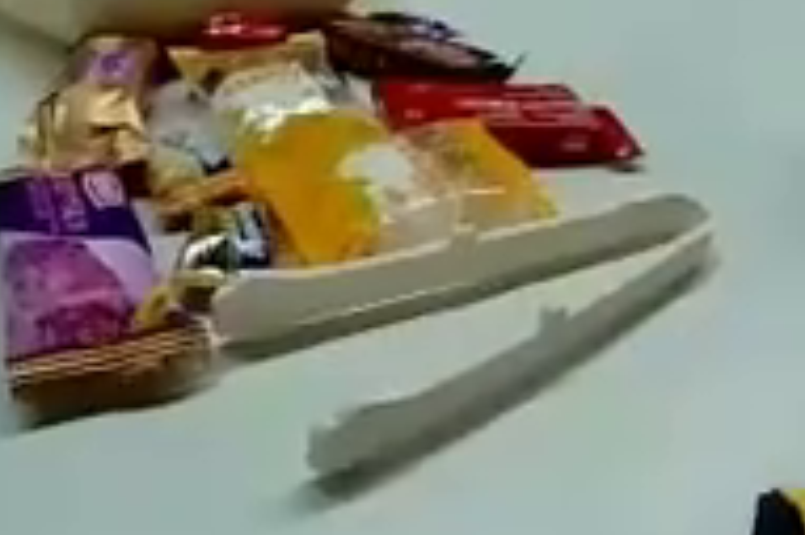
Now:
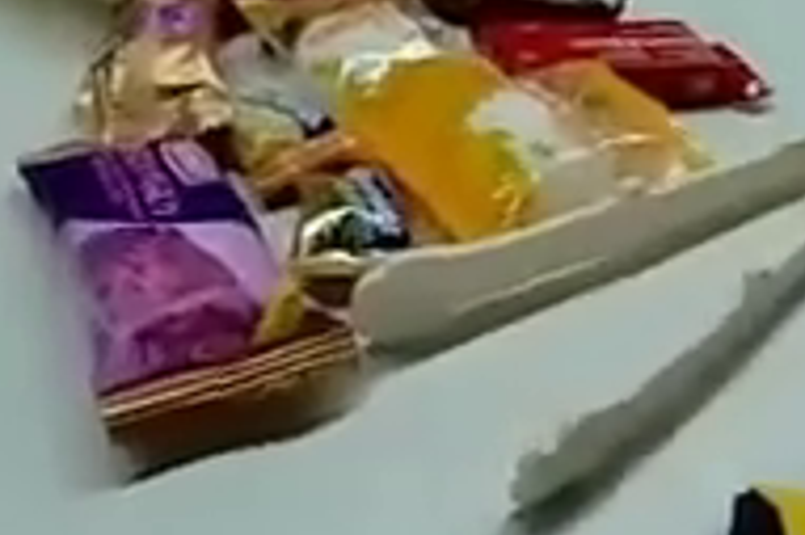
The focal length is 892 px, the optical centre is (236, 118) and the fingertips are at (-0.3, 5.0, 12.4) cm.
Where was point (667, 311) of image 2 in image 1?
[485, 336]
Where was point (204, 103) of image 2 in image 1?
[126, 141]
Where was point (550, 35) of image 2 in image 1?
[438, 95]
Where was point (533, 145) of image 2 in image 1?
[389, 192]
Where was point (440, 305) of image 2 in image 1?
[283, 317]
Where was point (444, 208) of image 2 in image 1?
[304, 239]
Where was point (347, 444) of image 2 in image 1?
[193, 416]
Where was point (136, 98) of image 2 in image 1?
[74, 133]
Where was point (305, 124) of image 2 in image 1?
[206, 163]
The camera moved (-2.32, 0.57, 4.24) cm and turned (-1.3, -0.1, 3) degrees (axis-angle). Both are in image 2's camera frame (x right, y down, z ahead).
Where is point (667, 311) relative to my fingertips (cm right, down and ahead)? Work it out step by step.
Same point in image 1: (485, 336)
Lens distortion: too large to triangulate
Depth ≈ 15.8 cm
Right of the camera ≈ 8.5 cm
Down from the camera ≈ 3.8 cm
From the fingertips = (right, down, depth) - fingertips = (8.5, 3.8, 15.8) - (-0.3, 5.0, 12.4) = (8.8, -1.2, 3.4) cm
Between the fingers? no
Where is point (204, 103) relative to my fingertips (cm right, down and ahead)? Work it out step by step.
Same point in image 1: (126, 141)
Lens distortion: small
Corrected for the turn = (126, 141) rotated by (1.3, 0.1, -3) degrees = (128, 126)
Shift in x = 128 - 204 = -76 px
Pixels from centre = 128 - 236 = -108 px
Depth = (focal length × move right - pixels from centre × move ahead) / shift = (892 × (-2.32) - (-108) × 4.24) / (-76) = (-2069.44 - (-457.92)) / (-76) = -1611.52 / (-76) = 21.2 cm
Right of the camera = (x - centre x) × depth / focal length = (204 - 236) × 21.2 / 892 = -0.8 cm
Down from the camera = (y - centre y) × depth / focal length = (103 - 118) × 21.2 / 892 = -0.4 cm
From the fingertips = (right, down, depth) - fingertips = (-0.8, -0.4, 21.2) - (-0.3, 5.0, 12.4) = (-0.5, -5.4, 8.8) cm
Between the fingers? no
